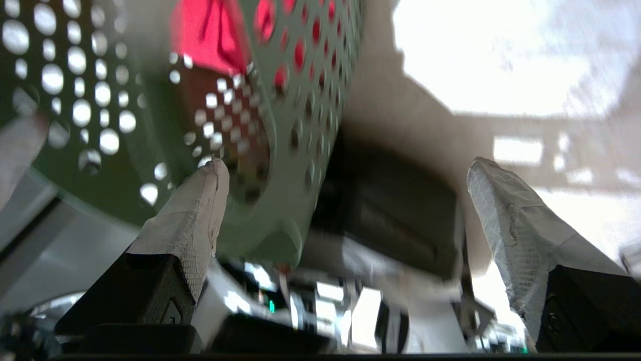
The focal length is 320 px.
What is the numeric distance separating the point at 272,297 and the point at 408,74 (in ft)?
1.739

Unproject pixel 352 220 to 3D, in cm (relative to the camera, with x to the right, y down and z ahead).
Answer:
(3.4, 4.4, 36.2)

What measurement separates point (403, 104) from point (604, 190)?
31.6 cm

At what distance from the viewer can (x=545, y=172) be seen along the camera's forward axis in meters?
0.483

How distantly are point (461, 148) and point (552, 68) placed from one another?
16.5 cm

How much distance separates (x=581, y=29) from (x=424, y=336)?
454 mm

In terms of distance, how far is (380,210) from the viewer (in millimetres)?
393

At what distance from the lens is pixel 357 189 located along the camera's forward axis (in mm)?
391

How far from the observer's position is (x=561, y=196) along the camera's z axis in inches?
19.73

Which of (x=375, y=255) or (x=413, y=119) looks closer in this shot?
(x=375, y=255)

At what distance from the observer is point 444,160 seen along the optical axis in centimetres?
54.0

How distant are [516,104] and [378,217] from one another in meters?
0.242

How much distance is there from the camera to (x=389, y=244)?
0.373m

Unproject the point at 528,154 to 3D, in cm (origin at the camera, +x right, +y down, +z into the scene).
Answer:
(30.6, -3.9, 47.5)

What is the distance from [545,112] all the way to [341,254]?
0.323m

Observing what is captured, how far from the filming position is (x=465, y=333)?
20.42 inches

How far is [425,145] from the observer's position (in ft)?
1.740

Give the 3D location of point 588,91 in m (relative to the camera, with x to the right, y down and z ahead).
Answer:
(0.315, -0.106, 0.377)

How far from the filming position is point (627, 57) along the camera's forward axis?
1.110 feet
